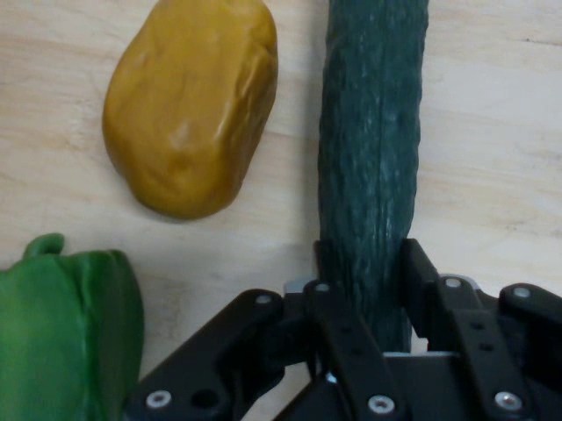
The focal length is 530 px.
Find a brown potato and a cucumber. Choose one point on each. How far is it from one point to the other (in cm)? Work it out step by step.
Brown potato: at (190, 105), depth ≈ 19.1 cm
Cucumber: at (370, 174), depth ≈ 19.0 cm
Gap in the image plane ≈ 6.9 cm
Depth gap = 19.1 - 19.0 = 0.1 cm
Total distance = √(gap in the image plane² + depth gap²) = √(6.9² + 0.1²) = 6.9 cm
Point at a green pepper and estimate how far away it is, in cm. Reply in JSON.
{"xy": [66, 333], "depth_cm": 16.5}
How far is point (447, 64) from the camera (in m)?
0.241
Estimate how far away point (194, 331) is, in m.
0.221
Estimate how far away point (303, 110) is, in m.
0.238
